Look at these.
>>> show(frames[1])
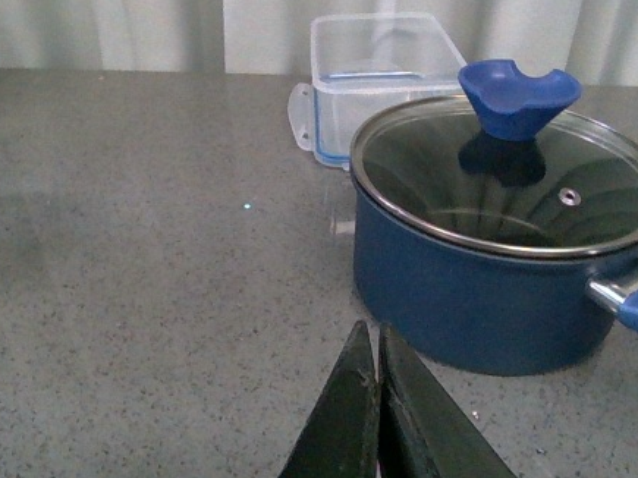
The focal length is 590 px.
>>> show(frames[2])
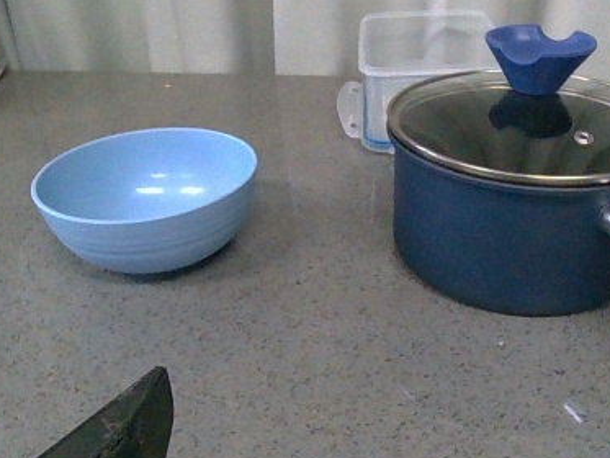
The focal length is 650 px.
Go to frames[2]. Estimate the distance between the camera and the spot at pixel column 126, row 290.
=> 40.2 centimeters
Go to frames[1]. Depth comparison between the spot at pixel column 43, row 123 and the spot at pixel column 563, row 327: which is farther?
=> the spot at pixel column 43, row 123
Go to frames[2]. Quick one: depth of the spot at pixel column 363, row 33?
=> 65.1 centimeters
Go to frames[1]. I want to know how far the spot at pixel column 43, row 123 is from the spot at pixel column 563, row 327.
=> 51.0 centimeters
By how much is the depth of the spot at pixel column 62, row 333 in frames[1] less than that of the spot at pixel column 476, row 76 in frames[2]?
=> 10.1 centimeters
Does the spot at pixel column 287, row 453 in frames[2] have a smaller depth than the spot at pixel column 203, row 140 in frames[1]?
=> yes
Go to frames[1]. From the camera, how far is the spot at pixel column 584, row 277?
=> 26.8 centimeters
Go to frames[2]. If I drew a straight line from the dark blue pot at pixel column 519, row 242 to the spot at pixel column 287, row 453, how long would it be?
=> 15.5 centimeters
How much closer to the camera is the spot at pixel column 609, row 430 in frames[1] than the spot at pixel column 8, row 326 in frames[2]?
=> 9.0 centimeters
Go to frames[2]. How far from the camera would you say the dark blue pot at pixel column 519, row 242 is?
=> 32.7 centimeters
